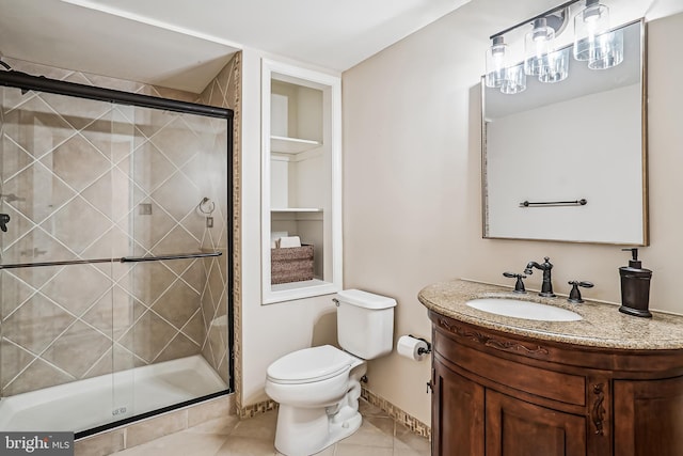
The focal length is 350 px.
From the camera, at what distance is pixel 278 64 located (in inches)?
92.3

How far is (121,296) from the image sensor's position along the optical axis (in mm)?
2375

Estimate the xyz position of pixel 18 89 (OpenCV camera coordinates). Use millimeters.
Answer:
(-1661, -714, 1805)

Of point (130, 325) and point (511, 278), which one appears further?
point (130, 325)

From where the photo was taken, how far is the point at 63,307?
2287 mm

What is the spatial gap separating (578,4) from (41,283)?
3.15 m

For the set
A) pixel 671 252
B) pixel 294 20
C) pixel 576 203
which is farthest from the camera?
pixel 294 20

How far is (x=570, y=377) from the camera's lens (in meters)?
0.96

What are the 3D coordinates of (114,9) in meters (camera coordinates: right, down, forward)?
(-1.16, -1.12, 1.79)

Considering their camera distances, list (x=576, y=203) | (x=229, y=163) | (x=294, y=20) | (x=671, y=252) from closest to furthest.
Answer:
(x=671, y=252)
(x=576, y=203)
(x=294, y=20)
(x=229, y=163)

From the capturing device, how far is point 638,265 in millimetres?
1133

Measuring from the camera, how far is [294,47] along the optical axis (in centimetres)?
225

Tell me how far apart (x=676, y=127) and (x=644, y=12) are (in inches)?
16.6

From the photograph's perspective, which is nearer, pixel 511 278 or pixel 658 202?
pixel 658 202

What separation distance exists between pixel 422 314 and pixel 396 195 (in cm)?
73

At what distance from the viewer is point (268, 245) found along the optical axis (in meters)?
2.33

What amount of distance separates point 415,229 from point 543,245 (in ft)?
2.35

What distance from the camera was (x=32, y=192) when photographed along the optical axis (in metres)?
2.15

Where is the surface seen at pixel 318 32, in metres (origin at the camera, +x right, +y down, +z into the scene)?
(-0.14, -1.15, 2.06)

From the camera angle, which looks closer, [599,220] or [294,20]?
[599,220]

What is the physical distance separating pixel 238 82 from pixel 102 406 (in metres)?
2.14

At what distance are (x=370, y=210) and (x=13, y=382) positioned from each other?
8.14 ft

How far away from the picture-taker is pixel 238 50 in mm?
2227
